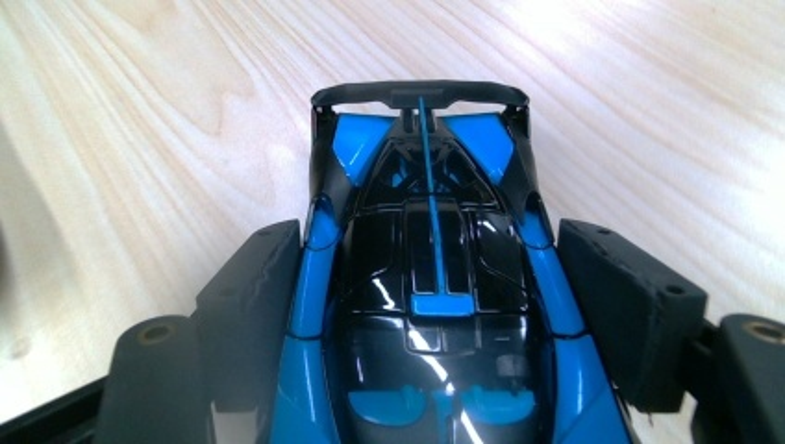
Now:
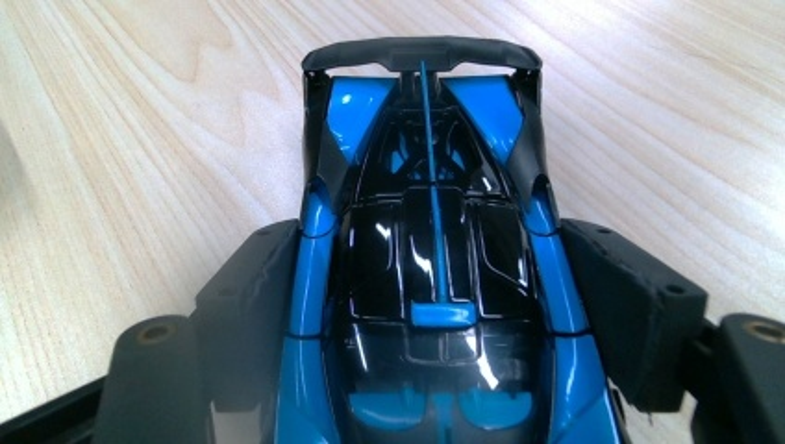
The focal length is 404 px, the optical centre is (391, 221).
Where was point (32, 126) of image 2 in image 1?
[63, 185]
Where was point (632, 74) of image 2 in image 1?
[653, 120]
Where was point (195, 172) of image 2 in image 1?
[227, 233]
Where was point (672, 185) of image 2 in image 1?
[697, 240]
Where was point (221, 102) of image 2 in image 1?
[247, 156]
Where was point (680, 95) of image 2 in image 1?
[702, 141]
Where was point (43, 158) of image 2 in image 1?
[77, 218]
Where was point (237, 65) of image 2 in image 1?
[261, 115]
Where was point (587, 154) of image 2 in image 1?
[612, 207]
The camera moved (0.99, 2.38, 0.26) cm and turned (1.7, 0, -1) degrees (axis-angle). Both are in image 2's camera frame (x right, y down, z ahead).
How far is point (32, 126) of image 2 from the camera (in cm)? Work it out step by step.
Same point in image 1: (63, 185)
Lens distortion: small
Without the rotation = (63, 185) rotated by (-1.7, 0, 1) degrees = (64, 191)
Disparity in y = 191 - 126 = 65 px
Pixels from centre = 191 - 221 = -30 px
Depth = (focal length * move down - pixels from centre * move ahead) / disparity = (404 * 2.38 - (-30) * 0.26) / 65 = (961.52 - (-7.8)) / 65 = 969.32 / 65 = 14.9 cm
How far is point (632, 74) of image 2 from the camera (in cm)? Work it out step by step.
Same point in image 1: (653, 120)
Lens distortion: small
Without the rotation = (653, 120) rotated by (-1.7, 0, 1) degrees = (653, 137)
Disparity in y = 137 - 74 = 63 px
Pixels from centre = 137 - 221 = -84 px
Depth = (focal length * move down - pixels from centre * move ahead) / disparity = (404 * 2.38 - (-84) * 0.26) / 63 = (961.52 - (-21.84)) / 63 = 983.36 / 63 = 15.6 cm
